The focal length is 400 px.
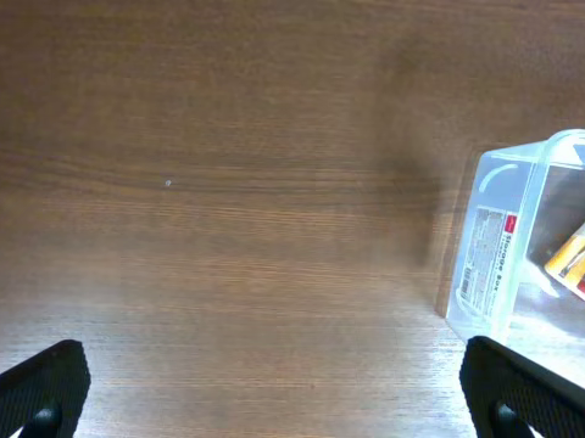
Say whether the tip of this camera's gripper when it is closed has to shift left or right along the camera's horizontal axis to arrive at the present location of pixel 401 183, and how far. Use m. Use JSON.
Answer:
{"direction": "right", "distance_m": 0.100}

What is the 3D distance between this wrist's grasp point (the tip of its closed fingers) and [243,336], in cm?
28.1

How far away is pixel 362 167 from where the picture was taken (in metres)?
0.349

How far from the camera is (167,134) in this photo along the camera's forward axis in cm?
33.6

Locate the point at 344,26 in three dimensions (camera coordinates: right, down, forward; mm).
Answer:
(43, -162, 333)

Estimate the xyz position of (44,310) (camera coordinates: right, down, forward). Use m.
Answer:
(-0.225, 0.084, 0.349)

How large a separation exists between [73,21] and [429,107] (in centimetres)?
30.9

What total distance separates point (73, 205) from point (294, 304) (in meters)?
0.215

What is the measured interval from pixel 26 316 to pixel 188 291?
0.150 m

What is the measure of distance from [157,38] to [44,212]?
18.0 centimetres

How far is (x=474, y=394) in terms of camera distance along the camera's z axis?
0.304ft

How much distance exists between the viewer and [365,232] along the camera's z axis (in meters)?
0.357

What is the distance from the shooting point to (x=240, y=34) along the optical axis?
0.329 meters

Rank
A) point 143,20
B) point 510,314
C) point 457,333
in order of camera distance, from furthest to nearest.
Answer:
1. point 457,333
2. point 143,20
3. point 510,314

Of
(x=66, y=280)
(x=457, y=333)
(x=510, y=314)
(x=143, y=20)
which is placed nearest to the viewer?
(x=510, y=314)

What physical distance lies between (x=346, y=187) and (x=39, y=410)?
0.300 meters

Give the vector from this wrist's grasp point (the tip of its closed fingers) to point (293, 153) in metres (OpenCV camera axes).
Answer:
(0.005, -0.090, 0.249)

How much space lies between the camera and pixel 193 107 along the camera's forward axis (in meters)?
0.334

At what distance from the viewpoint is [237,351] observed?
1.196 ft

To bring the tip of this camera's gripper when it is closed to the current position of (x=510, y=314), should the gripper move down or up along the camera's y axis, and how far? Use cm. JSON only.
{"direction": "down", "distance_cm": 3.0}

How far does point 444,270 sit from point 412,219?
5.7 cm

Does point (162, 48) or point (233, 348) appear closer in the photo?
point (162, 48)

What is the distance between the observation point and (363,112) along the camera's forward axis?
1.125ft

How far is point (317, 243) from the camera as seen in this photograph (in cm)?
35.6

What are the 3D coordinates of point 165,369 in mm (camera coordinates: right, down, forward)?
(-119, 140, 363)

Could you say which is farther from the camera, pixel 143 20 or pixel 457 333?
pixel 457 333
